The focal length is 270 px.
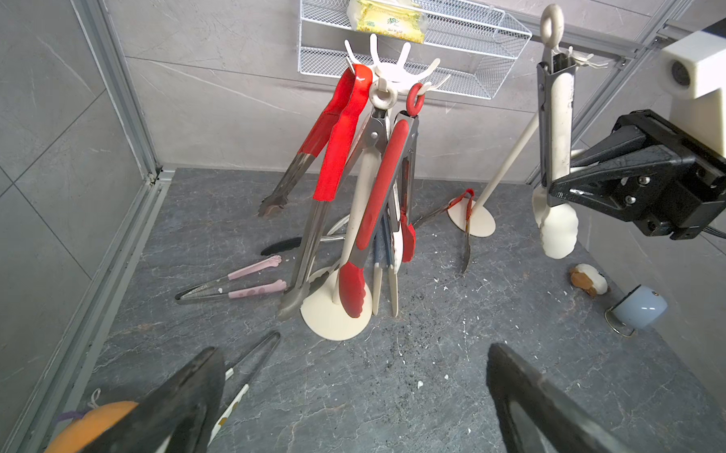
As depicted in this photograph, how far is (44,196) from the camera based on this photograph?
15.22 inches

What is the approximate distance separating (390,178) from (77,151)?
22.17 inches

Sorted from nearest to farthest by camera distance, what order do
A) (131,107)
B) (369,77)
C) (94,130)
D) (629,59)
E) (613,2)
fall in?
(369,77)
(94,130)
(131,107)
(613,2)
(629,59)

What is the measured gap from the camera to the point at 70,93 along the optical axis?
1.386 feet

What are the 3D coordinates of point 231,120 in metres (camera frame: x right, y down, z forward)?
(-0.317, -0.242, 0.629)

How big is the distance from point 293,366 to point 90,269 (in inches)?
16.52

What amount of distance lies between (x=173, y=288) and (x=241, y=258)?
0.119m

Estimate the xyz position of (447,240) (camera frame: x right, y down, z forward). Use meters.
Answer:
(0.211, 0.031, 0.691)

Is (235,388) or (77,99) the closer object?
(235,388)

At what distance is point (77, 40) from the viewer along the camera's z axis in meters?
0.429

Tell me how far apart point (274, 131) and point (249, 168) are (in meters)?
0.129

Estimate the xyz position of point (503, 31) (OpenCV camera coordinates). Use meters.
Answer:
(0.270, -0.353, 0.509)

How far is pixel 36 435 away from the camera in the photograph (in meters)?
0.351

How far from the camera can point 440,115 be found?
0.739 m

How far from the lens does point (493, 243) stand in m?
0.722

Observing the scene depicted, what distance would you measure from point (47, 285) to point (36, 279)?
0.024 metres

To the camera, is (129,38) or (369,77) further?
(129,38)

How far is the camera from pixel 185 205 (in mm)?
587

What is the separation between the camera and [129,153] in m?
0.589

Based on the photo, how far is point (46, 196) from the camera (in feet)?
1.281

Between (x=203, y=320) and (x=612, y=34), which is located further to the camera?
(x=612, y=34)

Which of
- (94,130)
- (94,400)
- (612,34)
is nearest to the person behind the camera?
(94,400)

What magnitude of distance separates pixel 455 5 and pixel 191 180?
68.7cm
